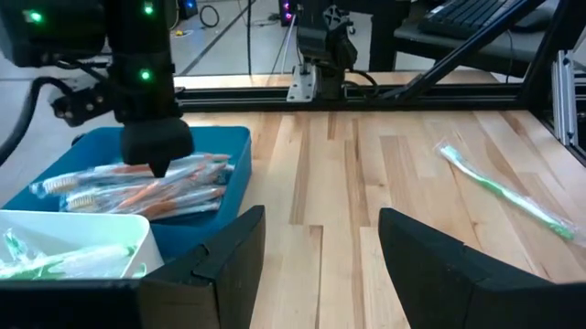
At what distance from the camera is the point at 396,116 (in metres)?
0.54

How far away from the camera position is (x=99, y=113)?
0.27 metres

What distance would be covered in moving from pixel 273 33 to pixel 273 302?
389.9 cm

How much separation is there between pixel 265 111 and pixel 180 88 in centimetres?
21.5

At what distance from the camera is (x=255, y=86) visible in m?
0.66

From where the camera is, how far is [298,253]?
13.24 inches

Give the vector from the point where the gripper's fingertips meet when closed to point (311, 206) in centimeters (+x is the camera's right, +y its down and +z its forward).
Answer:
(1.1, 3.3, 27.9)

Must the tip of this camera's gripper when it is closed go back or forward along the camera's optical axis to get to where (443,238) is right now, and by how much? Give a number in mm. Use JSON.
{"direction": "back", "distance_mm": 31}

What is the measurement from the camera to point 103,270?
0.27 m

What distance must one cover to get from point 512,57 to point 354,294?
592 millimetres

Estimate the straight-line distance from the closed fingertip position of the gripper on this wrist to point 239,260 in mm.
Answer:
43

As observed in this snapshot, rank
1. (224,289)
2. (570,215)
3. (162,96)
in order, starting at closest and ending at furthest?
1. (224,289)
2. (162,96)
3. (570,215)

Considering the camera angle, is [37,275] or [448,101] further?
[448,101]

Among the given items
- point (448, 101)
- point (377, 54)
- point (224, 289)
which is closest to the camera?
point (224, 289)

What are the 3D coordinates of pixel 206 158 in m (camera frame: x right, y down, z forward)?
(-0.122, -0.012, 0.404)

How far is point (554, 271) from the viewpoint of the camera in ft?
0.98

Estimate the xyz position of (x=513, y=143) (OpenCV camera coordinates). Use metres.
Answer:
(0.342, -0.038, 0.462)

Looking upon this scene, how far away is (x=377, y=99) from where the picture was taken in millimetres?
558

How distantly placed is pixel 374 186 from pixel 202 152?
0.26m

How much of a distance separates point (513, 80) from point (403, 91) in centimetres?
25.1

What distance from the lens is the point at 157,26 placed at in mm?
260

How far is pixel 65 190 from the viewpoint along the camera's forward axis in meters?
0.37

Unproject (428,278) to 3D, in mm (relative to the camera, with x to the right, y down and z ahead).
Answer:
(33, 28, 73)

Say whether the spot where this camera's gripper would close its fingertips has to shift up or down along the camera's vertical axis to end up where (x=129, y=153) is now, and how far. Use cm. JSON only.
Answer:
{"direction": "up", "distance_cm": 3.0}

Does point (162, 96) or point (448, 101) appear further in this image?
point (448, 101)

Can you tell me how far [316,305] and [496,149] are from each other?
0.37 meters

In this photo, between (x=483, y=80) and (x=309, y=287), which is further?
(x=483, y=80)
